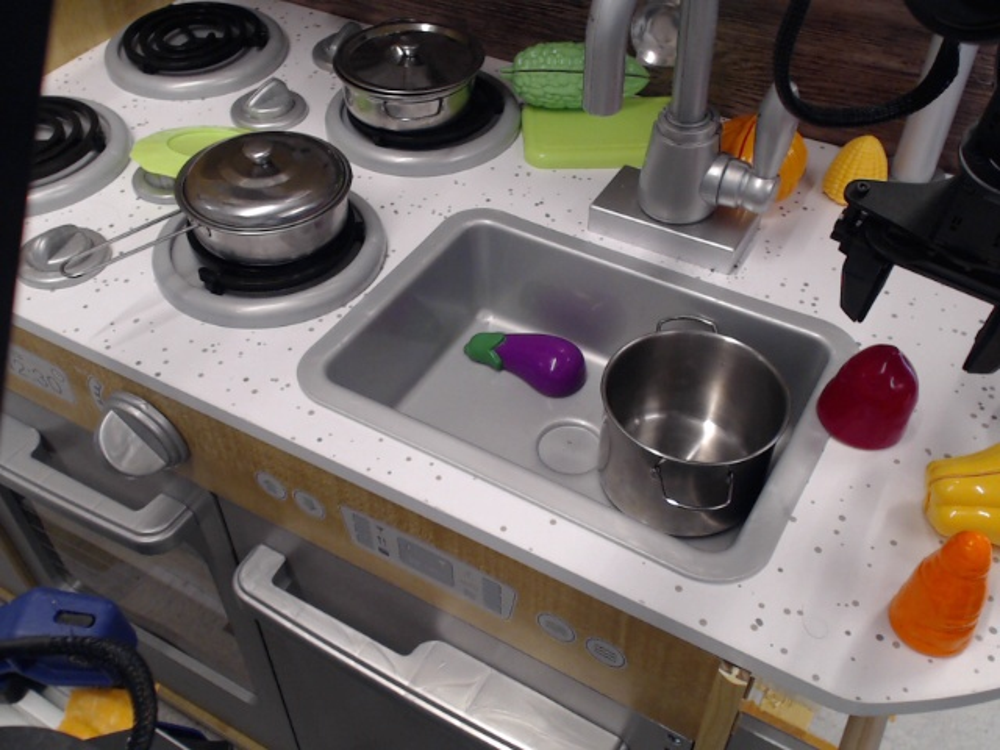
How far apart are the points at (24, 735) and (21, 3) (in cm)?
21.8
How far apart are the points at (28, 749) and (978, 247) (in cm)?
35.9
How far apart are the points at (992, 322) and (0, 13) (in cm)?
40.4
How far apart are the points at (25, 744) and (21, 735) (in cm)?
0.3
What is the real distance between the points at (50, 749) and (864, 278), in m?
0.34
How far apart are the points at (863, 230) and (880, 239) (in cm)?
0.8
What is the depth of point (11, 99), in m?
0.11
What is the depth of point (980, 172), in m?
0.33
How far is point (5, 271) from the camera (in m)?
0.12
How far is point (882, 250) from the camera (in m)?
0.39
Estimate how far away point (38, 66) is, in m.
0.11
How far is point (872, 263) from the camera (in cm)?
39.5
